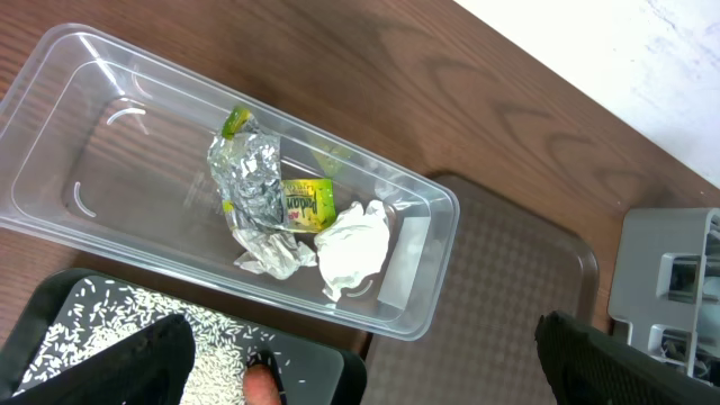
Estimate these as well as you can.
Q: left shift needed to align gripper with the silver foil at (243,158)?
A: yes
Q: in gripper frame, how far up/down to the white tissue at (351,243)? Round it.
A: down 5 in
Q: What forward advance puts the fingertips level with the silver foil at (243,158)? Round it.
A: 7 in
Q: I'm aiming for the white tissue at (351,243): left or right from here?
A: left
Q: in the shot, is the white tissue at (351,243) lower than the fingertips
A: no
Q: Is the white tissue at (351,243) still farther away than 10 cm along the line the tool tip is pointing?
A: yes
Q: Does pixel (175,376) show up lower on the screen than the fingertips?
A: yes
